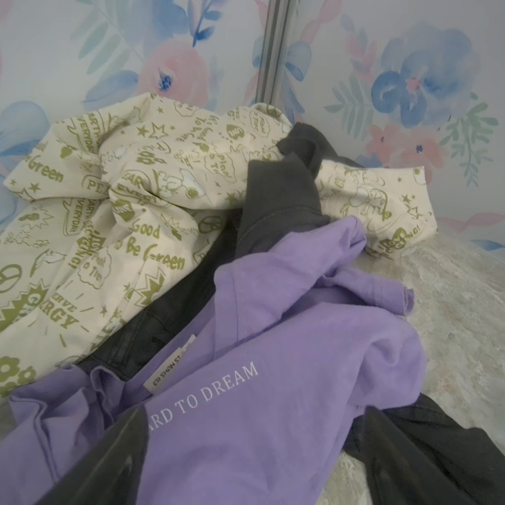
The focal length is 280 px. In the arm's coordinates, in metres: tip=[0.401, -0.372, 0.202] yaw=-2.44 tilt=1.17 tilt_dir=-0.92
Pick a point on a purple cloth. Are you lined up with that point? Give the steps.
Purple cloth: pixel (306, 339)
Where the gripper would land if it went straight down: (227, 469)
Gap right in the picture ≈ 0.048 m
Gap up in the picture ≈ 0.067 m
Picture right, in the arm's axes = (cos(yaw), sin(yaw)) = (cos(-2.44), sin(-2.44)) = (-0.764, -0.645)
Picture up, in the arm's axes = (-sin(yaw), cos(yaw)) = (0.645, -0.764)
Move = gap right × picture right + gap up × picture up = 0.048 × (-0.764, -0.645) + 0.067 × (0.645, -0.764) = (0.007, -0.082) m
Target = tip + move = (0.401, -0.372) + (0.007, -0.082) = (0.408, -0.454) m
Distance to move = √(0.007² + (-0.082)²) = 0.082 m
Lined up (within 0.02 m)? 0.082 ≥ 0.02, so no
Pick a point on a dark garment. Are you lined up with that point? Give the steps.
Dark garment: pixel (435, 448)
Where the gripper would land if it went straight down: (227, 469)
Gap right in the picture ≈ 0.170 m
Gap up in the picture ≈ 0.016 m
Picture right, in the arm's axes = (cos(yaw), sin(yaw)) = (cos(-2.44), sin(-2.44)) = (-0.764, -0.645)
Picture up, in the arm's axes = (-sin(yaw), cos(yaw)) = (0.645, -0.764)
Move = gap right × picture right + gap up × picture up = 0.170 × (-0.764, -0.645) + 0.016 × (0.645, -0.764) = (-0.120, -0.122) m
Target = tip + move = (0.401, -0.372) + (-0.120, -0.122) = (0.281, -0.494) m
Distance to move = √((-0.120)² + (-0.122)²) = 0.171 m
Lined up (within 0.02 m)? 0.171 ≥ 0.02, so no
